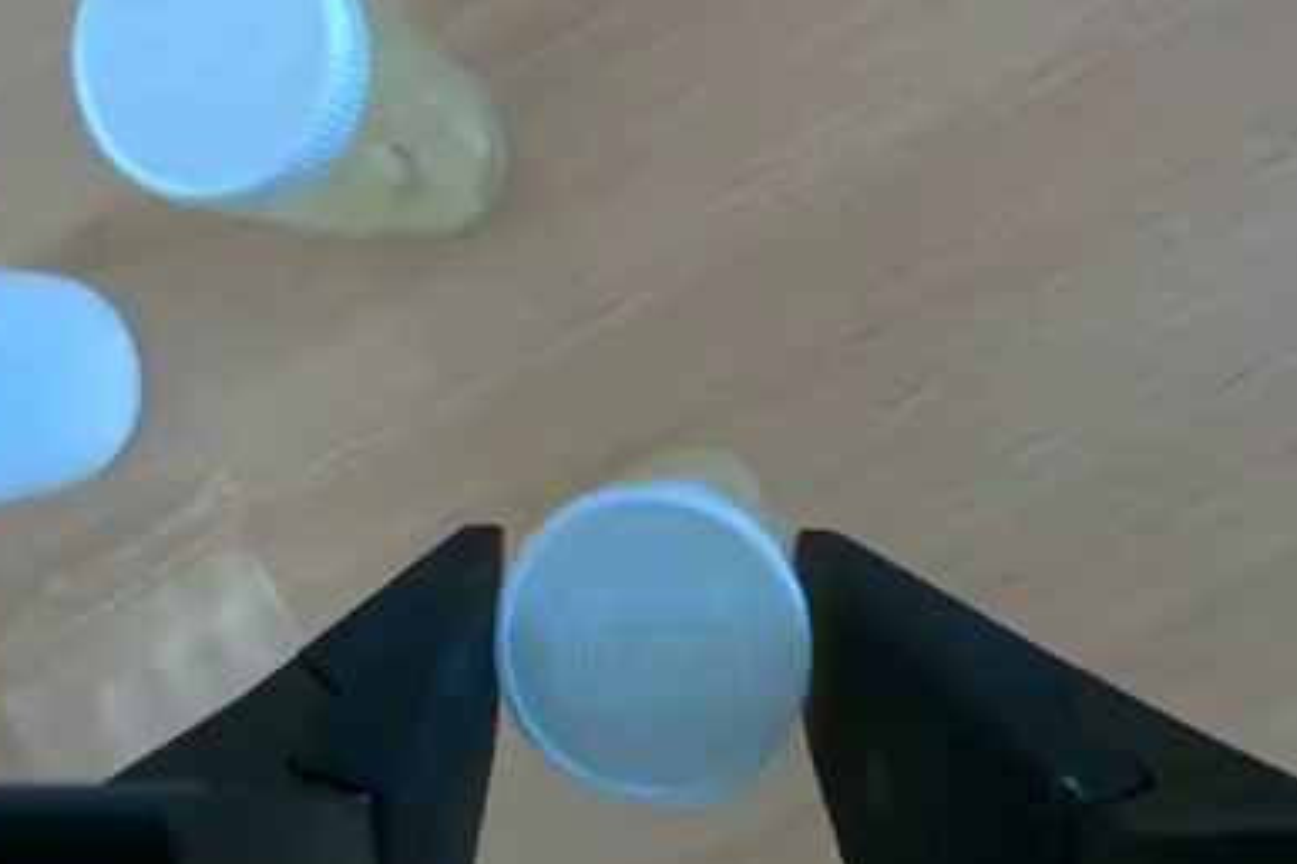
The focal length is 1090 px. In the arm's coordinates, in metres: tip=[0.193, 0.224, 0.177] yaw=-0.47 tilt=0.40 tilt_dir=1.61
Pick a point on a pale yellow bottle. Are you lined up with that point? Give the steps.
Pale yellow bottle: pixel (280, 105)
Going straight down, the gripper lands at: (654, 587)
Offset right in the picture ≈ -0.030 m
Offset up in the picture ≈ 0.045 m
Picture right, in the arm's axes = (cos(yaw), sin(yaw)) = (cos(-0.47), sin(-0.47)) = (0.892, -0.453)
Picture up, in the arm's axes = (-sin(yaw), cos(yaw)) = (0.453, 0.892)
Move = offset right × picture right + offset up × picture up = -0.030 × (0.892, -0.453) + 0.045 × (0.453, 0.892) = (-0.006, 0.054) m
Target = tip + move = (0.193, 0.224) + (-0.006, 0.054) = (0.187, 0.278) m
Distance to move = √((-0.006)² + 0.054²) = 0.054 m
Lined up (within 0.02 m)? 0.054 ≥ 0.02, so no
